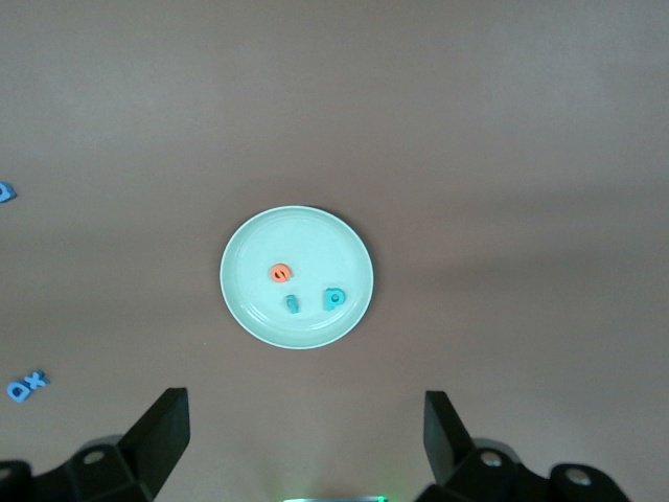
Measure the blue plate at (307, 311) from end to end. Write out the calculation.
Physical span ≈ 19.9 cm
Edges: (220, 277), (372, 277)
Span in the image = 372 - 220 = 152 px
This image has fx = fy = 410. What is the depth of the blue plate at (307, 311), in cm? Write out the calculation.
Distance from the camera = focal length × physical span / span in the image = 410 × 19.9 / 152 = 53.7 cm
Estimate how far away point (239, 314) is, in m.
0.55
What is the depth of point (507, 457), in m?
0.10
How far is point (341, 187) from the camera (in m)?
0.51
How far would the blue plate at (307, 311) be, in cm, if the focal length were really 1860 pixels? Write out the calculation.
Distance from the camera = focal length × physical span / span in the image = 1860 × 19.9 / 152 = 243.5 cm
